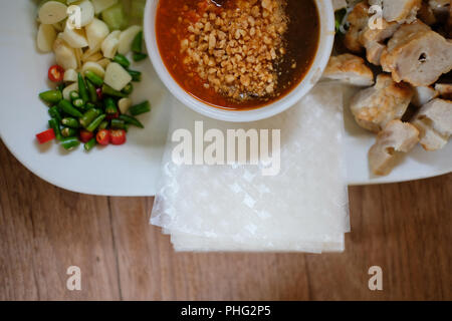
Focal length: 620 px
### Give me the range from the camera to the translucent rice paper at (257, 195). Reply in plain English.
Approximately 11.8 in.

